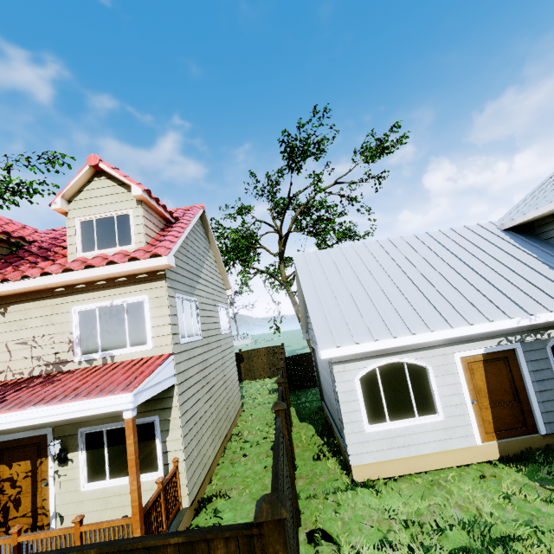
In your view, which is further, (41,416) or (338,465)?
(338,465)

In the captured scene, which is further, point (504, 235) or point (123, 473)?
point (504, 235)

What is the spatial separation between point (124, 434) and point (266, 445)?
502 centimetres

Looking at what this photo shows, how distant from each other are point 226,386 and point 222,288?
482 cm

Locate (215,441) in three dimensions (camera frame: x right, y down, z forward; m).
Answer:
(-2.03, 5.41, 9.09)

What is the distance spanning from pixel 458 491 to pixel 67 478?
8.97m

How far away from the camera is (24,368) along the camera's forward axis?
7.05 meters

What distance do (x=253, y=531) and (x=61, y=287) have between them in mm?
7469

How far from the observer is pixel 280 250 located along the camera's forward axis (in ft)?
76.3

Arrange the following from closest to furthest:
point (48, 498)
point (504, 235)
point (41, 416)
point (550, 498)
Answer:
1. point (41, 416)
2. point (550, 498)
3. point (48, 498)
4. point (504, 235)

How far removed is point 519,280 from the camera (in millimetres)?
7891

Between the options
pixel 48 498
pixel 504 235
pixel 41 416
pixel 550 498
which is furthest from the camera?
pixel 504 235

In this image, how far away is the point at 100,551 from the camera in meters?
2.83

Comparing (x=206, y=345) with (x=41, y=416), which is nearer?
(x=41, y=416)

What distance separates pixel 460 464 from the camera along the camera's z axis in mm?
6820

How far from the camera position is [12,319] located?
23.7 ft

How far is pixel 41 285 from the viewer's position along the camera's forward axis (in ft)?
22.7

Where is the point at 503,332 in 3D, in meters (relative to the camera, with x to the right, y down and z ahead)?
(5.92, 1.46, 7.24)

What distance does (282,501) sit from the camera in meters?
2.88

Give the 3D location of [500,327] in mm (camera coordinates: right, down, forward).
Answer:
(5497, 1244, 6805)

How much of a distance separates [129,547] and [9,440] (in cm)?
656

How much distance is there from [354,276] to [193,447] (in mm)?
6770

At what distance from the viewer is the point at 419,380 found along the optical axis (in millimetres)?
7172
